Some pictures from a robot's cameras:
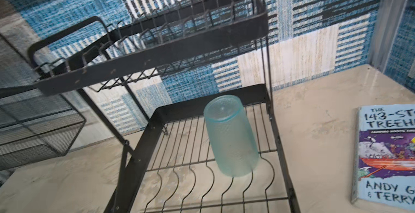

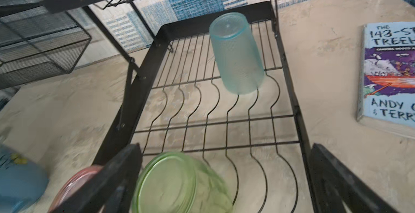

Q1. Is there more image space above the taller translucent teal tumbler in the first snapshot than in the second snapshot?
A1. yes

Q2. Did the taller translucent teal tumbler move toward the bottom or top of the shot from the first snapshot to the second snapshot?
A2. top

